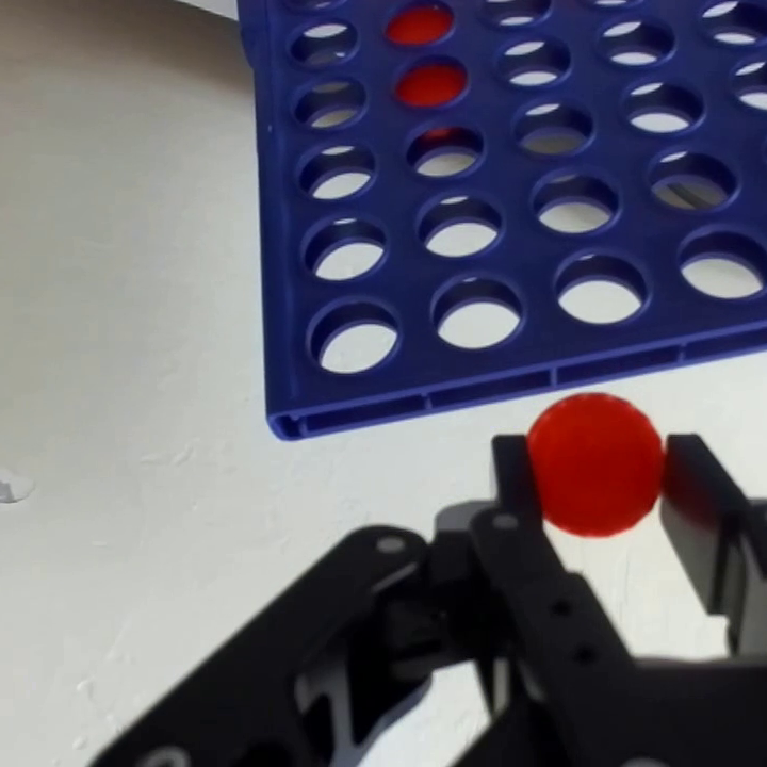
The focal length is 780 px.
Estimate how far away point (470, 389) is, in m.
0.21
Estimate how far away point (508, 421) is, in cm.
41.1
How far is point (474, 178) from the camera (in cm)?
23.4
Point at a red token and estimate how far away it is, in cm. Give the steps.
Pixel: (593, 466)
Endpoints: (583, 394), (615, 535)
Size in pixels = sqrt((615 - 583)^2 + (535 - 394)^2) = 145 px
Physical size ≈ 2.9 cm
Depth = focal length * physical size / size in pixels = 780 * 2.9 / 145 = 15.6 cm
